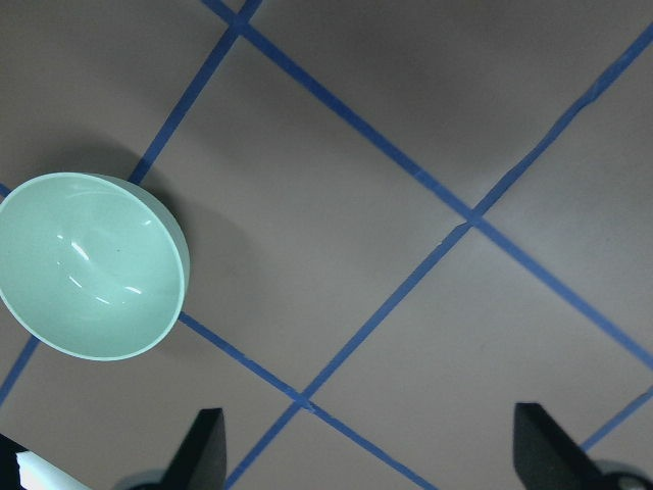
The vector from the green bowl at pixel column 93, row 265 to the spot at column 429, row 424 has a length of thirty-three centimetres.
The straight-line distance between the spot at column 12, row 400 and the spot at column 304, row 28 is forty-five centimetres.
Of the spot at column 176, row 59 and the spot at column 429, row 424, the lower depth value goes to the spot at column 176, row 59.
In camera coordinates, the green bowl at pixel column 93, row 265 has a depth of forty-one centimetres.
The spot at column 633, row 144 and the spot at column 176, row 59 are thirty-five centimetres apart.
Between the spot at column 304, row 28 and the spot at column 275, row 298, the more distant from the lens is the spot at column 275, row 298.
The direct distance between the spot at column 275, row 298 and the spot at column 594, row 173 works out to twenty-eight centimetres.
